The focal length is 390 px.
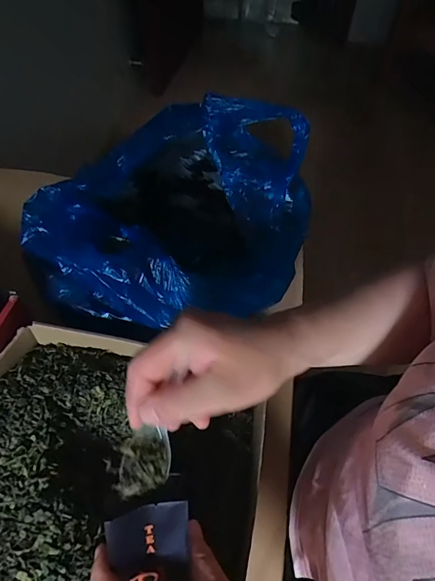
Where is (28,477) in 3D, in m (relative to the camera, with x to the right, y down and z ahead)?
(-0.164, 0.162, 0.336)

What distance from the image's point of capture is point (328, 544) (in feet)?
1.076

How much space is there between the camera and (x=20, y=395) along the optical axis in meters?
0.391

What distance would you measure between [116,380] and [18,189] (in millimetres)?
460

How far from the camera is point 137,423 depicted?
0.261m

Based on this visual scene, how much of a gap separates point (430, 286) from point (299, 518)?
0.268m

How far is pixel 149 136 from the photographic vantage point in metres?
0.600

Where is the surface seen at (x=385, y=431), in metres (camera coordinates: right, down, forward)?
(0.116, 0.097, 0.267)

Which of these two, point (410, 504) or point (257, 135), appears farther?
point (257, 135)

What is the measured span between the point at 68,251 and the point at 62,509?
253 mm

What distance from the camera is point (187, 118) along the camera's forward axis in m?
0.552

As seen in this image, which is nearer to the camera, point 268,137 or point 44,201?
point 44,201

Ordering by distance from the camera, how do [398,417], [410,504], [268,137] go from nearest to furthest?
[410,504] < [398,417] < [268,137]

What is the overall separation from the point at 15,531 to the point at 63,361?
0.160 meters

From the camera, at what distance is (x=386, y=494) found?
246 millimetres

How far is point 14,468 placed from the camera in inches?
13.57

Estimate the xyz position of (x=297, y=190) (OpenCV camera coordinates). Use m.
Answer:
(0.119, -0.148, 0.573)

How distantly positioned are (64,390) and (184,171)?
1.288 feet

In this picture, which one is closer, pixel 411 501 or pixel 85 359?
pixel 411 501

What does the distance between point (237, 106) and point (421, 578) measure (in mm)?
513

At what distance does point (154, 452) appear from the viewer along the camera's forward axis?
0.270m

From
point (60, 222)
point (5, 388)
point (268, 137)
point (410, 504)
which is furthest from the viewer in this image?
point (268, 137)

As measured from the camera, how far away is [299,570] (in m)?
0.384
